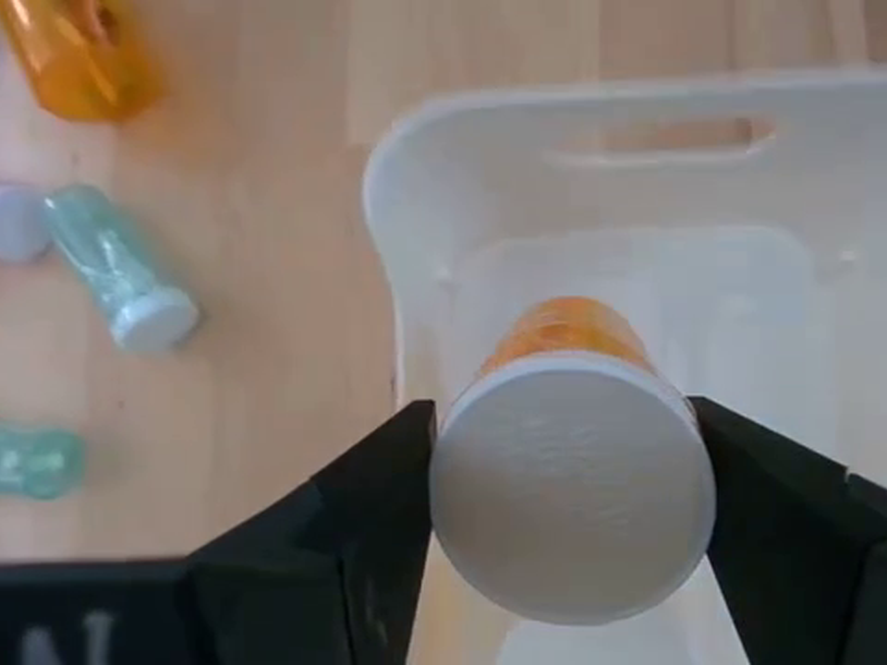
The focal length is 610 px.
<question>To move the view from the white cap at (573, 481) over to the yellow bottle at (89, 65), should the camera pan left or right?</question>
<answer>left</answer>
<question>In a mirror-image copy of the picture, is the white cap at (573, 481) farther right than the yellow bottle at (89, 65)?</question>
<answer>no</answer>
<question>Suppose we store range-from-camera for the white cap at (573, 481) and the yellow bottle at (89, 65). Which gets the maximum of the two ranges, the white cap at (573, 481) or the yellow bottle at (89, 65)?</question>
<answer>the yellow bottle</answer>
